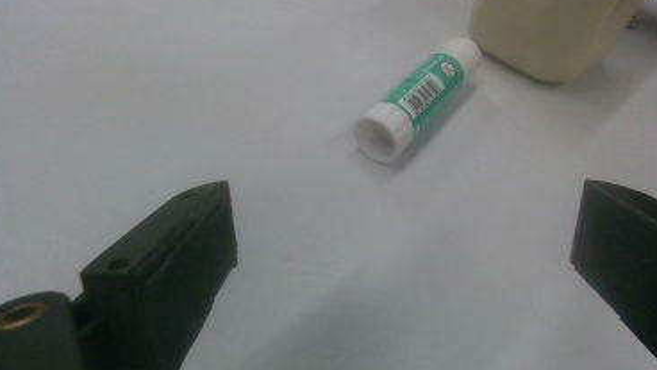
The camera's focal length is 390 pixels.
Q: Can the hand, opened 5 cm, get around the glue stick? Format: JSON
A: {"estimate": true}
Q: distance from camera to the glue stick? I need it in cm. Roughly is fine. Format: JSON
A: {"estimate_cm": 18}
